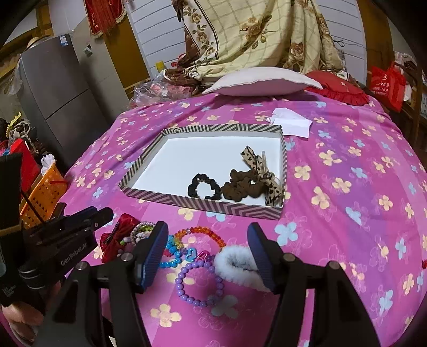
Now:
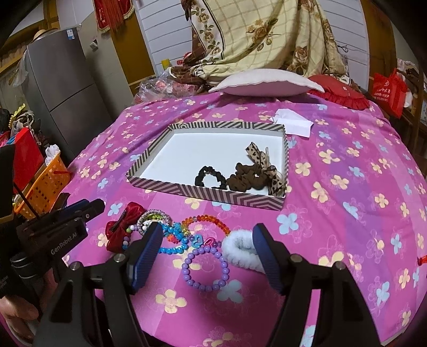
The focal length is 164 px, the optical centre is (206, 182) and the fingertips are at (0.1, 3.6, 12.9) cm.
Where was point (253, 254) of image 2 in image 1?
[247, 270]
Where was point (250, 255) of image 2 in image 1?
[244, 272]
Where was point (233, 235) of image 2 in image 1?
[225, 251]
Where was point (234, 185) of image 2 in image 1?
[228, 194]
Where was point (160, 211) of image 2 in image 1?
[152, 223]
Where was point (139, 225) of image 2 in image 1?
[133, 238]
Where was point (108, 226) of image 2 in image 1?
[102, 238]
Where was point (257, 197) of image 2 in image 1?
[252, 207]
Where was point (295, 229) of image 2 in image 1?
[294, 240]
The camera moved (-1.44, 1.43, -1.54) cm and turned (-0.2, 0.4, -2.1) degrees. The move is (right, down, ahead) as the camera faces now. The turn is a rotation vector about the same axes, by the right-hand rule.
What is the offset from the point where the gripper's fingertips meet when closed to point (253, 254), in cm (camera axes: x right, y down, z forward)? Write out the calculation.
Same point in image 1: (247, 270)
Lens distortion: too large to triangulate
Depth ~ 17.1 cm
Right of the camera ~ 5.5 cm
Down from the camera ~ 8.3 cm
From the fingertips = (right, down, depth) - fingertips = (5.5, 8.3, 17.1) - (0.1, 3.6, 12.9) = (5.4, 4.7, 4.2) cm
If I closed now, would that point be between the fingertips? no
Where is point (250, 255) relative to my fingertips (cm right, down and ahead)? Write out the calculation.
Same point in image 1: (244, 272)
Lens distortion: too large to triangulate
Depth ~ 16.8 cm
Right of the camera ~ 5.1 cm
Down from the camera ~ 8.3 cm
From the fingertips = (right, down, depth) - fingertips = (5.1, 8.3, 16.8) - (0.1, 3.6, 12.9) = (5.0, 4.7, 3.9) cm
If I closed now, would that point be between the fingertips? no
